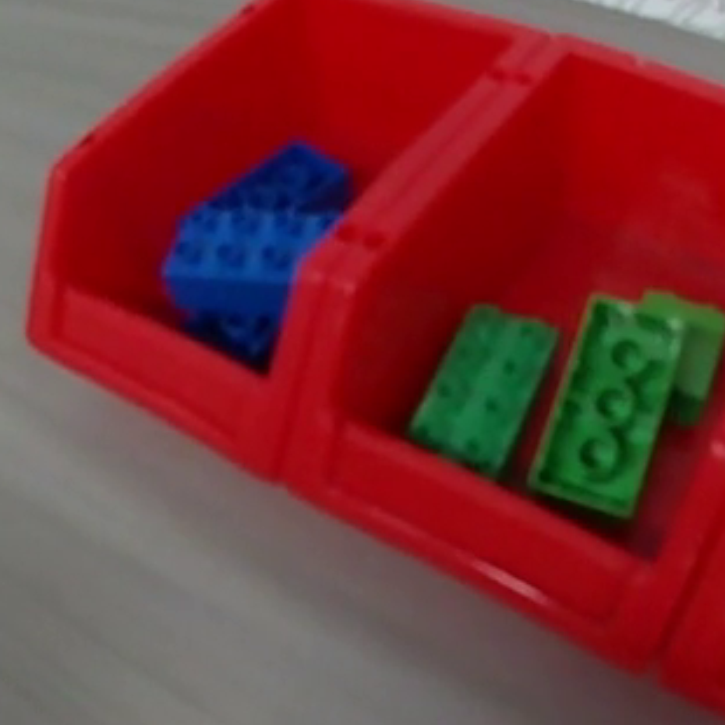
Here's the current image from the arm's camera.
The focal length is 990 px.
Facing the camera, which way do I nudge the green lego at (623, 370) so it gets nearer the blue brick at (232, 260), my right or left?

right

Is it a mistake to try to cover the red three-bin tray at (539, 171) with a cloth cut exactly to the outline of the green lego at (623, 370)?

yes

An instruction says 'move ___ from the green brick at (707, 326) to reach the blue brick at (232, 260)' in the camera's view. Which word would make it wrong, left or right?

right

